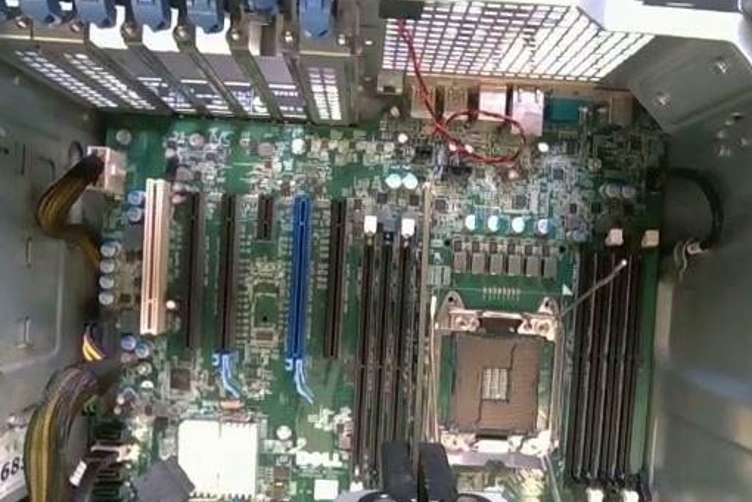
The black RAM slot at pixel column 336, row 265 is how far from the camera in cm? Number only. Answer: 32.7
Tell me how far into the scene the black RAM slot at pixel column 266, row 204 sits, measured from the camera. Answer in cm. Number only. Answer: 32.2
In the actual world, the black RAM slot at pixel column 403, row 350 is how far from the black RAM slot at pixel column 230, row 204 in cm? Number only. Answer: 12.7
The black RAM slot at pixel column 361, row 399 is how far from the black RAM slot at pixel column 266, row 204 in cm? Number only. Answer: 12.2
